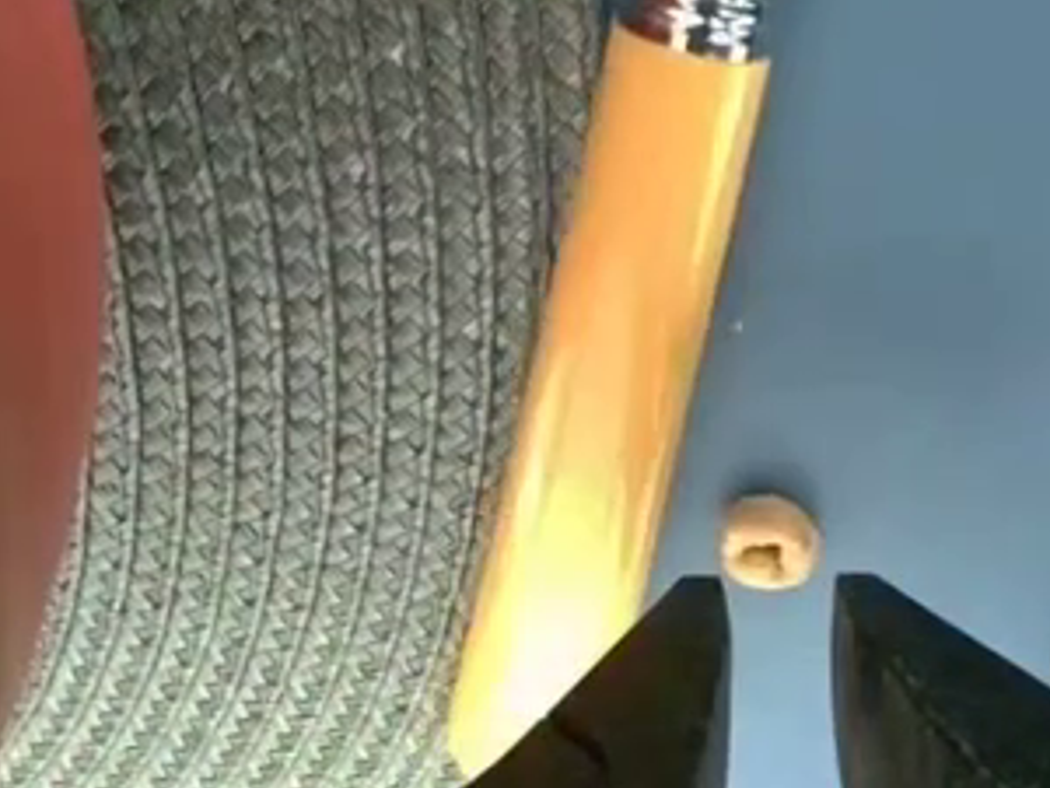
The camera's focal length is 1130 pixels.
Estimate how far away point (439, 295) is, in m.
0.107
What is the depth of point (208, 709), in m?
0.133
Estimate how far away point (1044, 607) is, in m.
0.130
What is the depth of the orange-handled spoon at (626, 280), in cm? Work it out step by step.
Physical size: about 1.5 cm
Edges: (557, 264), (717, 303)
Size in pixels = sqrt((717 - 557)^2 + (303 - 264)^2) = 165 px
Depth = focal length * physical size / size in pixels = 1130 * 1.5 / 165 = 10.3 cm
